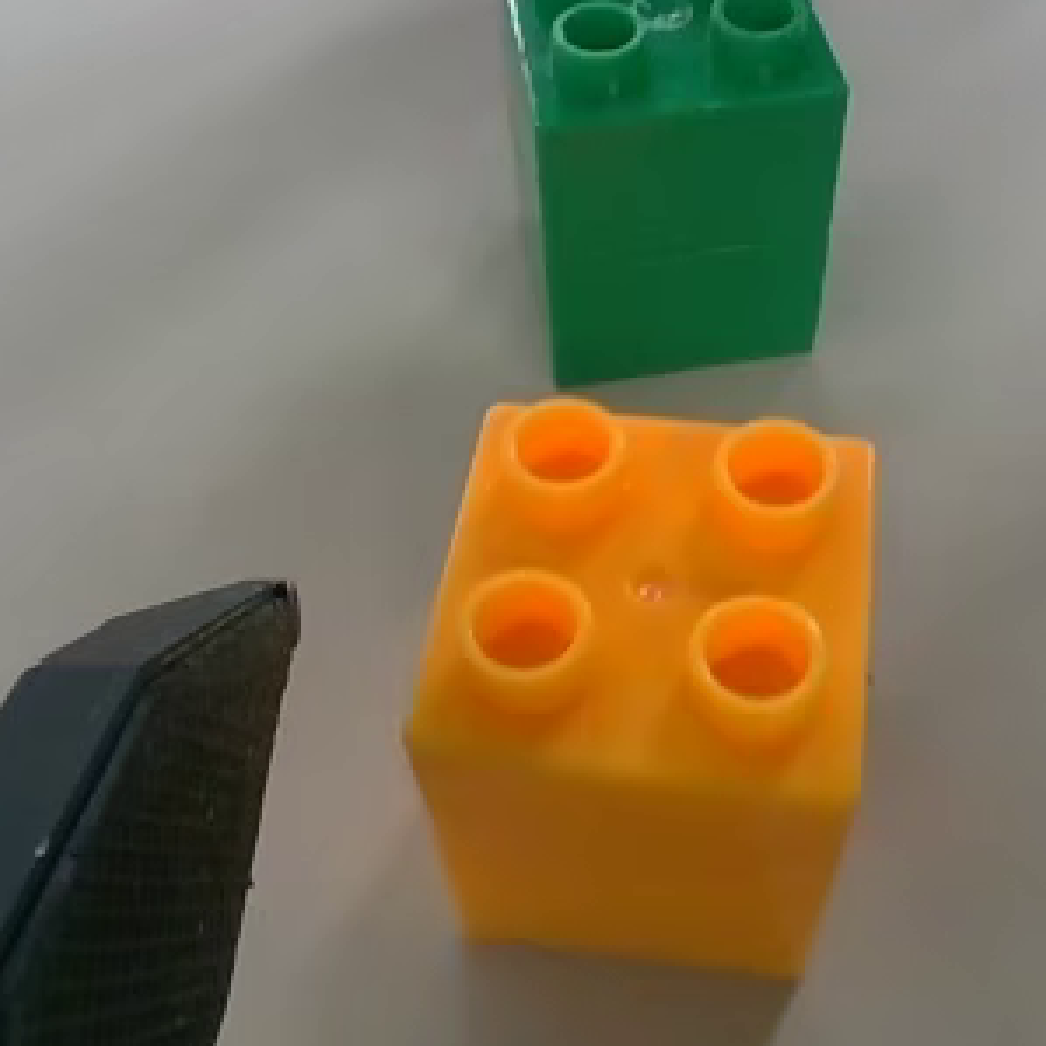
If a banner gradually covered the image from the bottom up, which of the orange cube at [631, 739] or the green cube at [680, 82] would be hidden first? the orange cube
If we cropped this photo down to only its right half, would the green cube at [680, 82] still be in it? yes
